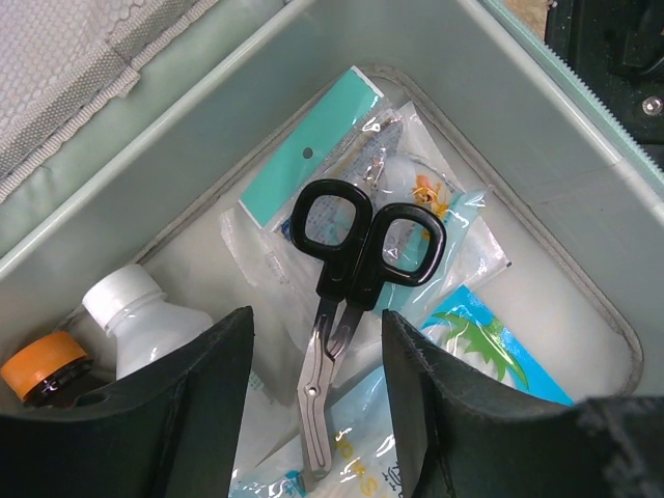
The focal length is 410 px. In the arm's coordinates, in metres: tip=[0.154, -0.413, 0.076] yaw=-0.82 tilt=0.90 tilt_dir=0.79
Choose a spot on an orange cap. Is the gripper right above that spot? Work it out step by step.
Orange cap: pixel (56, 350)
Going straight down, the gripper lands at: (321, 313)
Gap right in the picture ~ -0.115 m
Gap up in the picture ~ -0.017 m
Picture right, in the arm's axes = (cos(yaw), sin(yaw)) = (cos(-0.82), sin(-0.82)) = (0.682, -0.731)
Picture up, in the arm's axes = (-sin(yaw), cos(yaw)) = (0.731, 0.682)
Move = gap right * picture right + gap up * picture up = -0.115 * (0.682, -0.731) + (-0.017) * (0.731, 0.682) = (-0.091, 0.072) m
Target = tip + move = (0.154, -0.413) + (-0.091, 0.072) = (0.063, -0.341) m
Length of the move = sqrt((-0.091)**2 + 0.072**2) = 0.116 m
Lined up (within 0.02 m)? 0.116 >= 0.02, so no
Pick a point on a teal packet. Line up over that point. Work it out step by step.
Teal packet: pixel (462, 324)
Going straight down, the gripper lands at: (321, 313)
Gap right in the picture ~ 0.064 m
Gap up in the picture ~ -0.006 m
Picture right, in the arm's axes = (cos(yaw), sin(yaw)) = (cos(-0.82), sin(-0.82)) = (0.682, -0.731)
Picture up, in the arm's axes = (-sin(yaw), cos(yaw)) = (0.731, 0.682)
Move = gap right * picture right + gap up * picture up = 0.064 * (0.682, -0.731) + (-0.006) * (0.731, 0.682) = (0.039, -0.051) m
Target = tip + move = (0.154, -0.413) + (0.039, -0.051) = (0.193, -0.464) m
Length of the move = sqrt(0.039**2 + (-0.051)**2) = 0.064 m
Lined up before moving (within 0.02 m)? 0.064 >= 0.02, so no
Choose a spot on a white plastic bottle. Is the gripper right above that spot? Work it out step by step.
White plastic bottle: pixel (128, 305)
Going straight down, the gripper lands at: (321, 313)
Gap right in the picture ~ -0.081 m
Gap up in the picture ~ 0.003 m
Picture right, in the arm's axes = (cos(yaw), sin(yaw)) = (cos(-0.82), sin(-0.82)) = (0.682, -0.731)
Picture up, in the arm's axes = (-sin(yaw), cos(yaw)) = (0.731, 0.682)
Move = gap right * picture right + gap up * picture up = -0.081 * (0.682, -0.731) + 0.003 * (0.731, 0.682) = (-0.053, 0.061) m
Target = tip + move = (0.154, -0.413) + (-0.053, 0.061) = (0.101, -0.352) m
Length of the move = sqrt((-0.053)**2 + 0.061**2) = 0.081 m
Lined up (within 0.02 m)? 0.081 >= 0.02, so no
